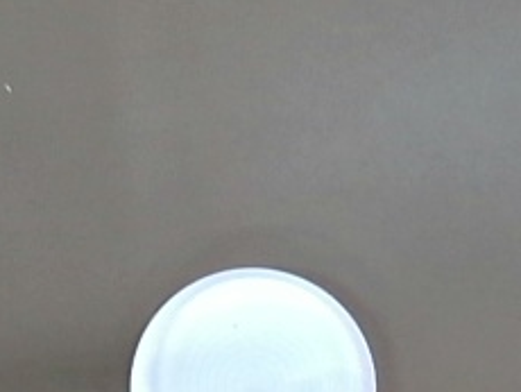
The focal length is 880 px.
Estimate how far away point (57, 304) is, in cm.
67.3
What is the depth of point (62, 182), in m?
0.664
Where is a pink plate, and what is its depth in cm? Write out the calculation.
Pixel: (236, 350)
Edges: (130, 389), (377, 389)
Apparent span = 377 − 130 = 247 px
Real span ≈ 18.6 cm
Depth = focal length × real span ÷ apparent span = 880 × 18.6 ÷ 247 = 66.3 cm
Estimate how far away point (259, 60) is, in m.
0.654
